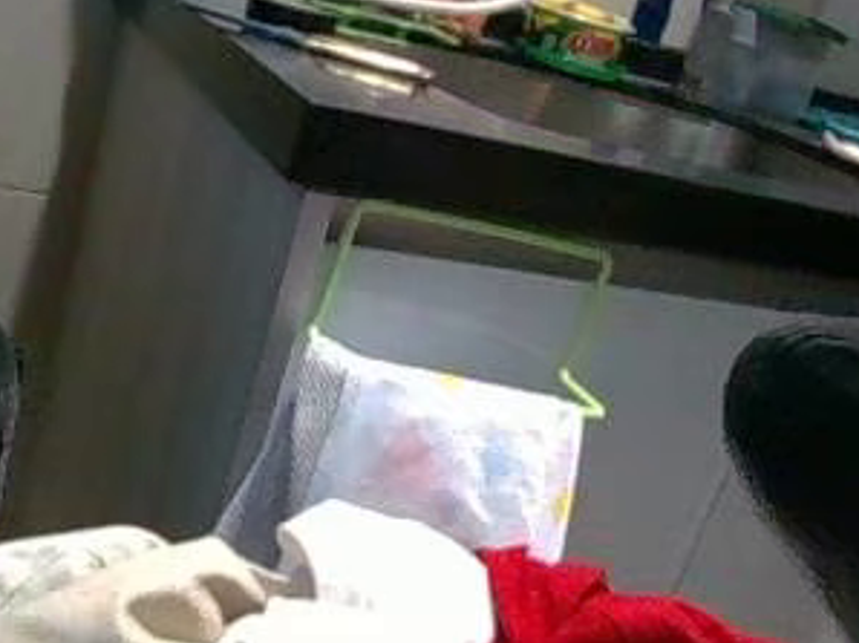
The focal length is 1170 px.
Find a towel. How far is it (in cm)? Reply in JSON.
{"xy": [459, 457], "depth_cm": 62.4}
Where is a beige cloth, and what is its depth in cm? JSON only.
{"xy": [96, 624], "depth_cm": 30.4}
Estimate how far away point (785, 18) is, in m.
1.201
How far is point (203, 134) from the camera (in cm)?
79.0
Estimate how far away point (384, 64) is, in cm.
78.1
